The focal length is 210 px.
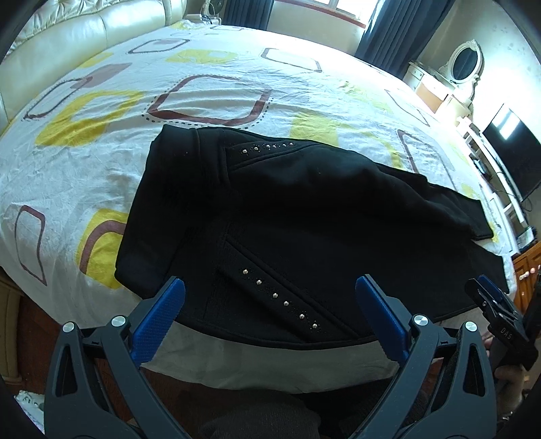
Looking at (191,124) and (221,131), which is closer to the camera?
(221,131)

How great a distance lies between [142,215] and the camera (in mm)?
180

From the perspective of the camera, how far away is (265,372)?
0.512 ft

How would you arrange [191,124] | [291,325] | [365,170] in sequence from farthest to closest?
[191,124]
[365,170]
[291,325]

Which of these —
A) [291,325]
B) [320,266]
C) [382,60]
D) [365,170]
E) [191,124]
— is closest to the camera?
[291,325]

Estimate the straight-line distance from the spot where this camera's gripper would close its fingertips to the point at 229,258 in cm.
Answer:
6.2

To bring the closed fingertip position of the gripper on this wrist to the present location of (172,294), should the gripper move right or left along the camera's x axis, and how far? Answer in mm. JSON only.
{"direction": "left", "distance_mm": 50}

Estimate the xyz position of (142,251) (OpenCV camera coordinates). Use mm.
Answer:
(-116, 30, 163)

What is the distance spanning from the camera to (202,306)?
156 mm

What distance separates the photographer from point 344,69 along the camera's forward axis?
0.73 m

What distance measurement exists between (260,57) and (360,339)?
77.8cm

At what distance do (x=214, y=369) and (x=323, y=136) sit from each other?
36.9 centimetres

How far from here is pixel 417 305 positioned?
201mm

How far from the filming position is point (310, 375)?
0.16 m

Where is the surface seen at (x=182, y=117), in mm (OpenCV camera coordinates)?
(-145, -167, 294)

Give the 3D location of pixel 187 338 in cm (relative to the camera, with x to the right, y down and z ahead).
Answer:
(-7.4, 10.8, 15.4)

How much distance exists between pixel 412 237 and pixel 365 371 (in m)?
0.20

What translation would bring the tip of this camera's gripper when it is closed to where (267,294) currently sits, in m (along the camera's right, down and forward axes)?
(-0.002, 0.032, 0.043)

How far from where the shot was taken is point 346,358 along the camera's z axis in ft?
0.55

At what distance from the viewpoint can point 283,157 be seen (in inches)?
9.04

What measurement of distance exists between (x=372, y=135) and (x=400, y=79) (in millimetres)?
3052

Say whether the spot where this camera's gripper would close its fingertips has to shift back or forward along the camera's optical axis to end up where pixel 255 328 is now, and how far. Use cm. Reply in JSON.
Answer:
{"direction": "forward", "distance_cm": 2.6}

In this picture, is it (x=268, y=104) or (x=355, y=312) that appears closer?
(x=355, y=312)

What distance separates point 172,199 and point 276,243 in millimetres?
114

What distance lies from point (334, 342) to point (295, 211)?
0.461 ft

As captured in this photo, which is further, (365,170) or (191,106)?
(191,106)

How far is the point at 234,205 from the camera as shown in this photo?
0.21 m
